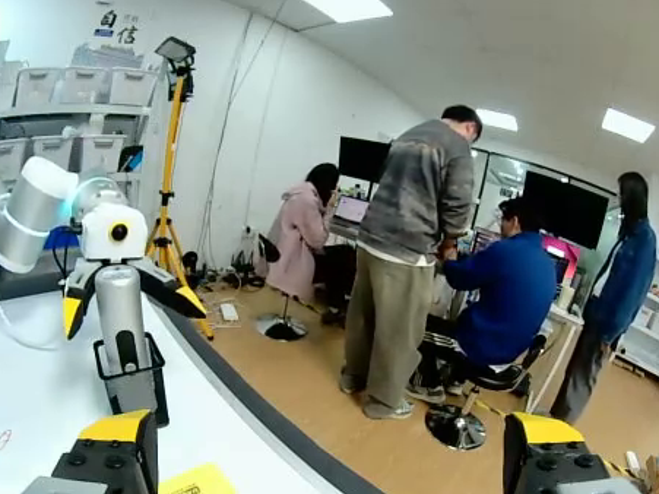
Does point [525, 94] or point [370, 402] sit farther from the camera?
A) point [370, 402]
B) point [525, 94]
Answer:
B
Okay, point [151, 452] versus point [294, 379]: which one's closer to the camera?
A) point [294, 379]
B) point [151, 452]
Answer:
B
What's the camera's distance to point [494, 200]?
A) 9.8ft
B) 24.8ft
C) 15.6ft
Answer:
C
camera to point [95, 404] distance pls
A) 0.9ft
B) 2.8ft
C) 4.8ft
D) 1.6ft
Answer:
A
